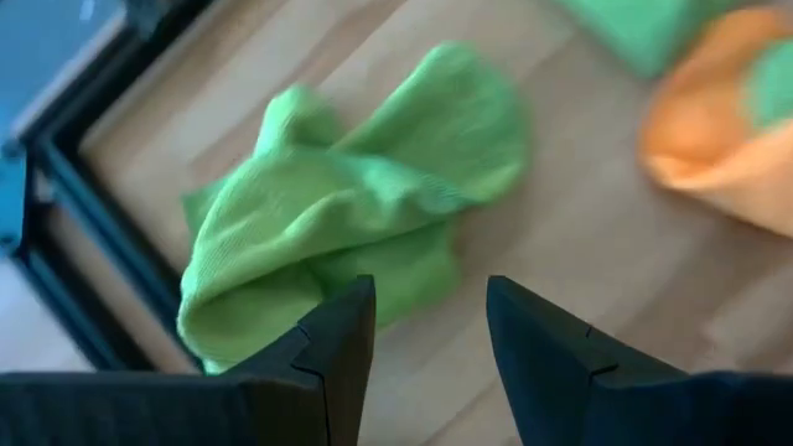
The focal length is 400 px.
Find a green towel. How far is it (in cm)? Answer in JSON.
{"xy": [337, 208], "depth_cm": 21.3}
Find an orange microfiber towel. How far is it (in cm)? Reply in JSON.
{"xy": [716, 135], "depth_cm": 22.5}
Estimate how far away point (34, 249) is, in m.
0.264
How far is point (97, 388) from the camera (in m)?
0.034
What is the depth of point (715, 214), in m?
0.229
